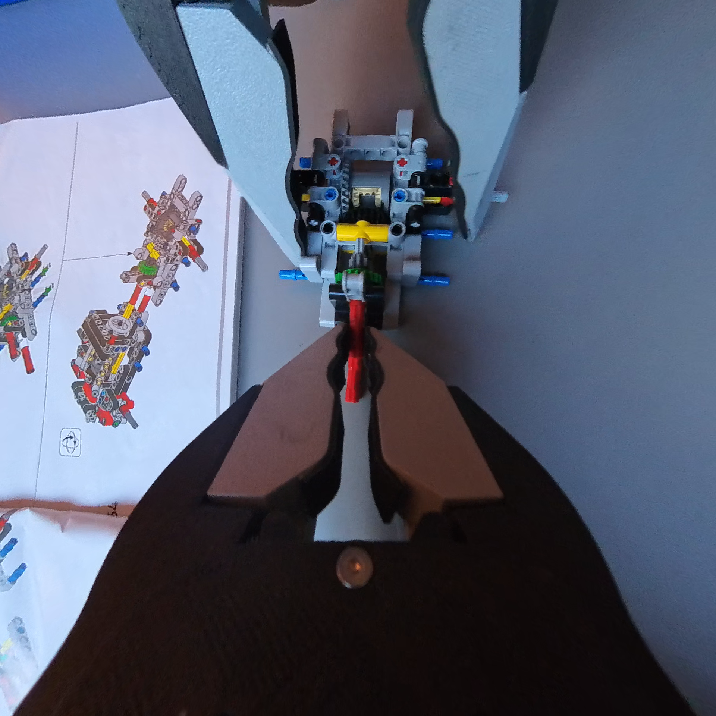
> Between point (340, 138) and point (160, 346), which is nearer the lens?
point (340, 138)
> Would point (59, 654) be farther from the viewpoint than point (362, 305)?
No.
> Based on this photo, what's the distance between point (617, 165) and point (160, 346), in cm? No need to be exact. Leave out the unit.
26
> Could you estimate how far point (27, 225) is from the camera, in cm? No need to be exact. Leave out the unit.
20
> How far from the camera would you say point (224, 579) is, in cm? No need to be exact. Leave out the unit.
5
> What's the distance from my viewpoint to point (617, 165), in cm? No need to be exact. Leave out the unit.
15
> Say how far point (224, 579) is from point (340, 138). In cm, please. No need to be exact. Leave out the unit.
18
